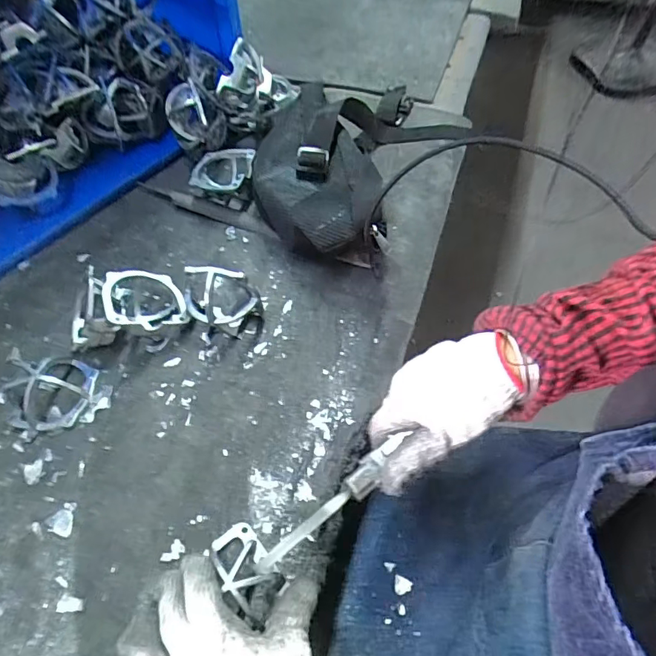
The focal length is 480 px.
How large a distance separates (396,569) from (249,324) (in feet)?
0.976

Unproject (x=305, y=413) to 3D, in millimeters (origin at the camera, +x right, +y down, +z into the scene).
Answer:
(-23, 88, 489)

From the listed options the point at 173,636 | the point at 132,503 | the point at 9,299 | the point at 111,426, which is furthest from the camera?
the point at 9,299

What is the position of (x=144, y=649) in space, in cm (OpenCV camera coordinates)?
(-13.7, 24.0, 35.6)

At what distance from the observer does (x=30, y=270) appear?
1.993 ft

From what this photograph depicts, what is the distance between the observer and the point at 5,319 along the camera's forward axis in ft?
1.869

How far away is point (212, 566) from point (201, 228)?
41.5cm

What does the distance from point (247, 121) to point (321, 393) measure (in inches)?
17.68

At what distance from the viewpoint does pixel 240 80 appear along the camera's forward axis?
64.2cm

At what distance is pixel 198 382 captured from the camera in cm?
50.7

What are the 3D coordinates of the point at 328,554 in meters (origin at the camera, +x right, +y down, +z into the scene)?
(0.000, 0.202, 0.425)

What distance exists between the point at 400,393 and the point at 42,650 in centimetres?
35.6

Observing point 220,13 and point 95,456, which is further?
point 220,13

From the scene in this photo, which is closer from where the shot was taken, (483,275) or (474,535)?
(474,535)

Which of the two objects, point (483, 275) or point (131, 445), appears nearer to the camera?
point (131, 445)

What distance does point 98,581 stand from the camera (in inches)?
16.08

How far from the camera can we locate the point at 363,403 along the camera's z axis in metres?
0.492

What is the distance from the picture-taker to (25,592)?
0.405 metres

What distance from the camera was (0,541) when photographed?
434mm

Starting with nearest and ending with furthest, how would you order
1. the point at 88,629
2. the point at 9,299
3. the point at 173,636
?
the point at 173,636, the point at 88,629, the point at 9,299

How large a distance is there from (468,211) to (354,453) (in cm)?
116.5

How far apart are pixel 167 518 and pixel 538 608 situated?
31.5 cm

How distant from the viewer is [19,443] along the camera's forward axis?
48.4 cm
